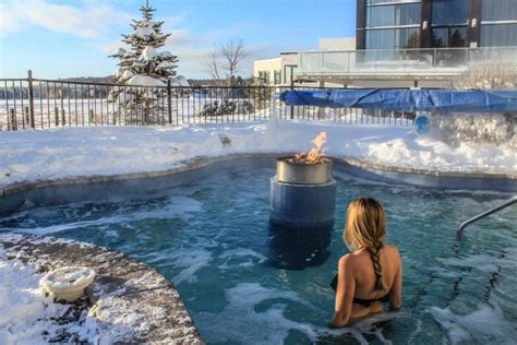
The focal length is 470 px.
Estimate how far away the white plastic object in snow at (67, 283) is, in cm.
317.4
